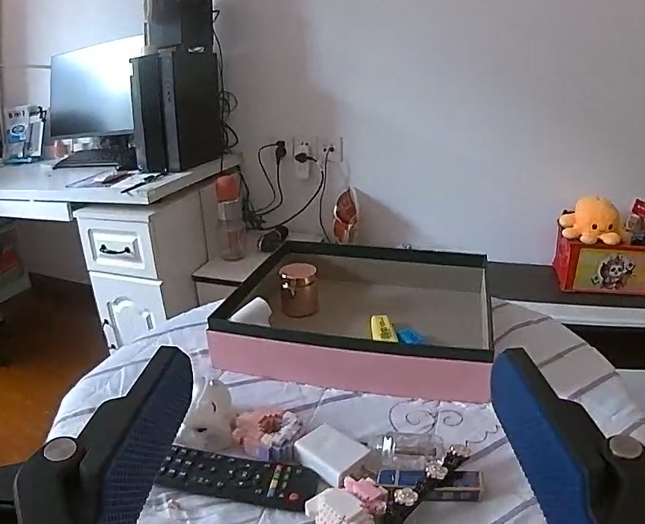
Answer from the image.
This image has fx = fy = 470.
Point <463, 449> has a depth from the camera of 31.3 centimetres.
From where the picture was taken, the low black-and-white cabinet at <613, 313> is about 108.9 centimetres away.
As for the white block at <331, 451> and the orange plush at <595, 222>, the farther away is the orange plush.
